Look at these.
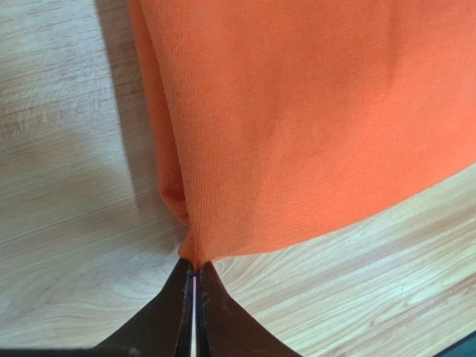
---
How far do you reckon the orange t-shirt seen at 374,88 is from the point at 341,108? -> about 1.3 centimetres
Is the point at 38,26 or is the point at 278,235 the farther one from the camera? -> the point at 278,235
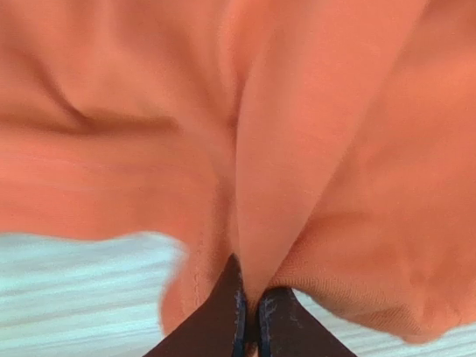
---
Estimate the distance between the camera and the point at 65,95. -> about 18.5 centimetres
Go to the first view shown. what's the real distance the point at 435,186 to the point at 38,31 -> about 18.1 centimetres
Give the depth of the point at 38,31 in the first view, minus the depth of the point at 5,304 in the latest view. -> -10.6 centimetres
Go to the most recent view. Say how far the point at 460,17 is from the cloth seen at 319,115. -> about 5.3 centimetres
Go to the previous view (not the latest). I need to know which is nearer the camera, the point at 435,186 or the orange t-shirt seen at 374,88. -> the orange t-shirt seen at 374,88
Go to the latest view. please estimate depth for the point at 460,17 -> about 17.1 centimetres
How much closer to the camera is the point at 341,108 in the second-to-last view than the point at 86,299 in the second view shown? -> 5.2 centimetres
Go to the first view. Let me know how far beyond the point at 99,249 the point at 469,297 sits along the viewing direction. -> about 16.3 centimetres
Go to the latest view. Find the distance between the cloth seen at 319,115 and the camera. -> about 16.6 centimetres
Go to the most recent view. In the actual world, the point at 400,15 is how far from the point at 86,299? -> about 14.3 centimetres
